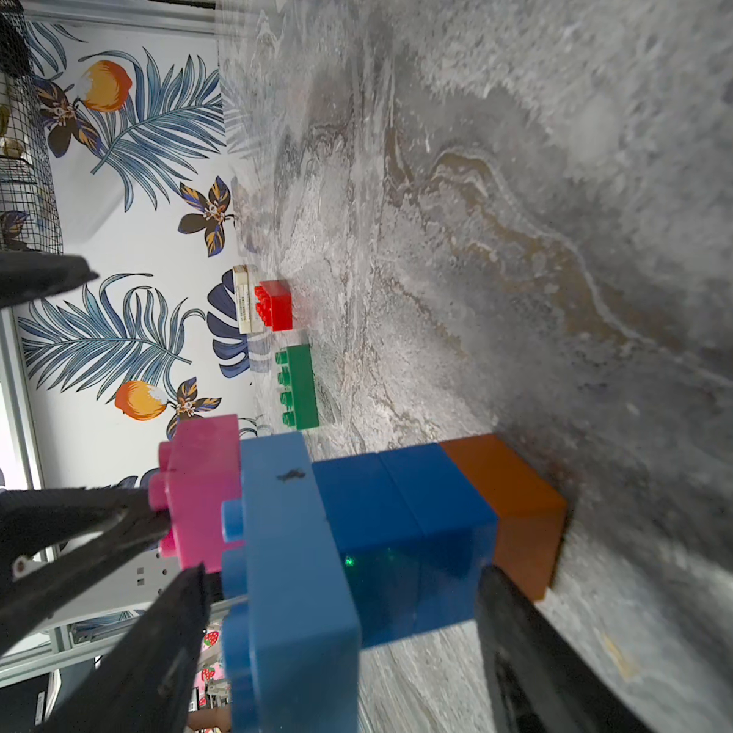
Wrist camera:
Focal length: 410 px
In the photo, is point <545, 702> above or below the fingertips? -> Below.
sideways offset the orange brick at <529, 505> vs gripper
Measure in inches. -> Right 1.8 in.
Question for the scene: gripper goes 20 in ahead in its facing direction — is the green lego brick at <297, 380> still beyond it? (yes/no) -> No.
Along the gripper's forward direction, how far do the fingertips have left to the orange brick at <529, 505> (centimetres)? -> 1.2 cm.
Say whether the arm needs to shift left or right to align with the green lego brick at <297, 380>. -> Left.
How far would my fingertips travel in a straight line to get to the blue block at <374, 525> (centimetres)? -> 1.7 cm.
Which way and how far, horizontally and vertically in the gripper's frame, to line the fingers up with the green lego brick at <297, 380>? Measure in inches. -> Left 1.5 in / down 2.6 in.
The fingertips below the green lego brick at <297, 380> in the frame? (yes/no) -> Yes.
